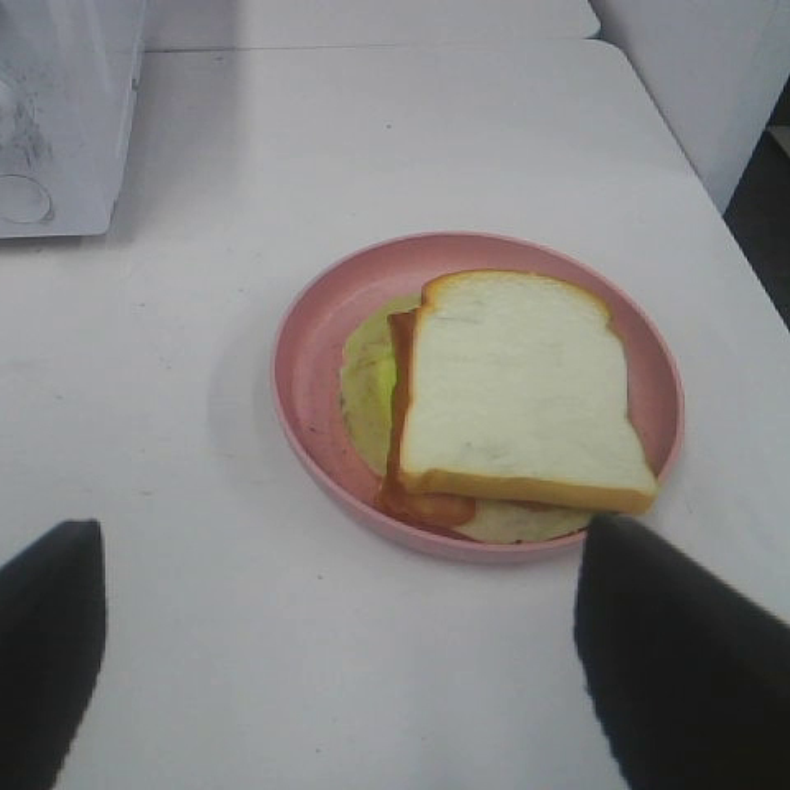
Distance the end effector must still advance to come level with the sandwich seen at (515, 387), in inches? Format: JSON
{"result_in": 9.9}
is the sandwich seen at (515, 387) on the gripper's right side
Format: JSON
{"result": true}
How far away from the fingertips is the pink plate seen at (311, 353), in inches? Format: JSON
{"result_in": 13.2}
